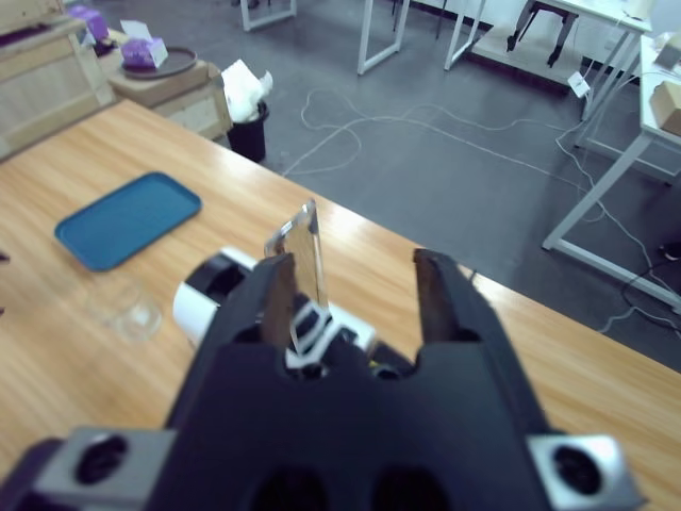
the machine at x=213, y=294 range from camera ... 0.31 meters
viewer distance to the surface at x=528, y=49 ... 3.05 meters
viewer distance to the surface at x=624, y=25 ... 1.96 meters
depth to the surface at x=71, y=295 ... 0.51 meters
